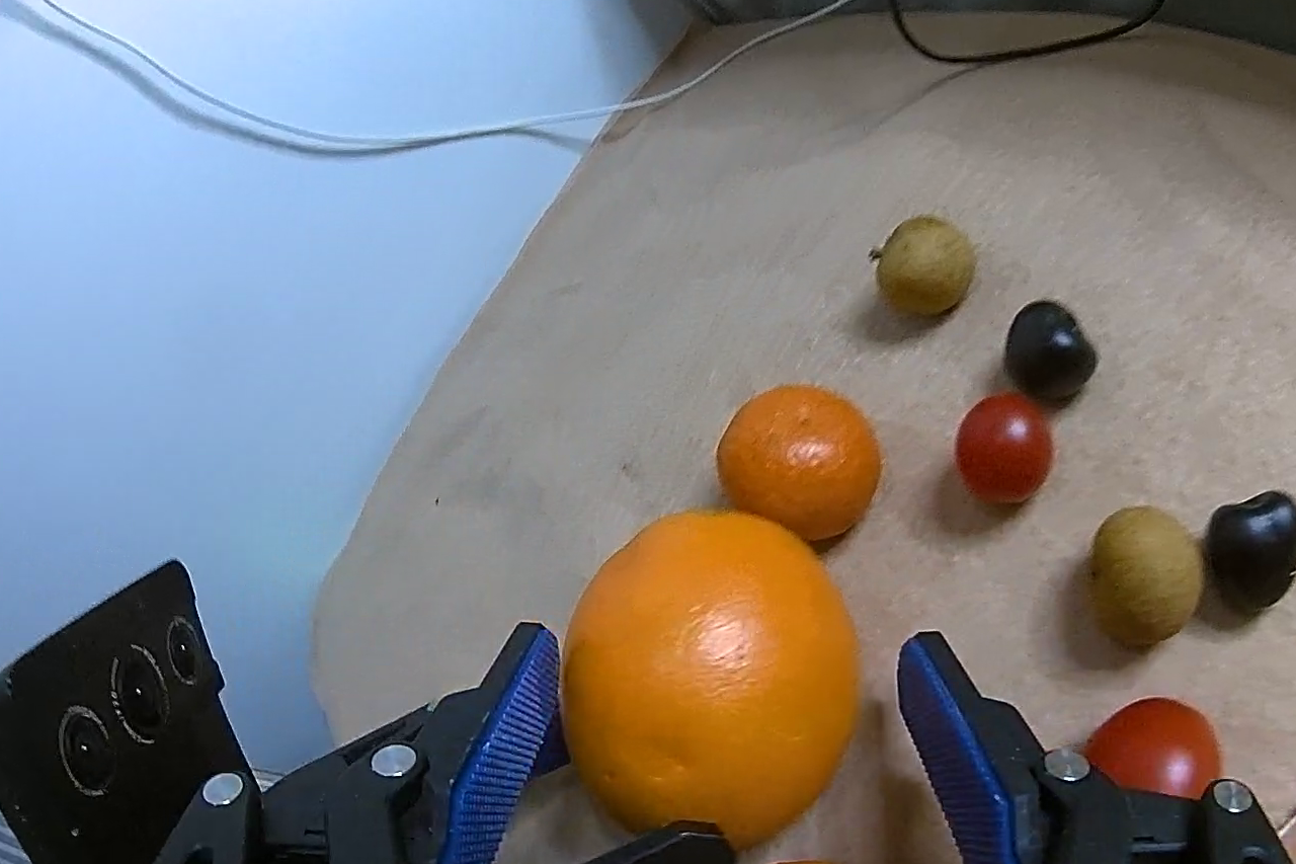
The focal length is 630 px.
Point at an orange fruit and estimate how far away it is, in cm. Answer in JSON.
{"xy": [707, 678], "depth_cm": 10.7}
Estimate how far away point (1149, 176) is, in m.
0.142
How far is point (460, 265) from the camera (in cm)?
31.2
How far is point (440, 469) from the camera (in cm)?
28.0
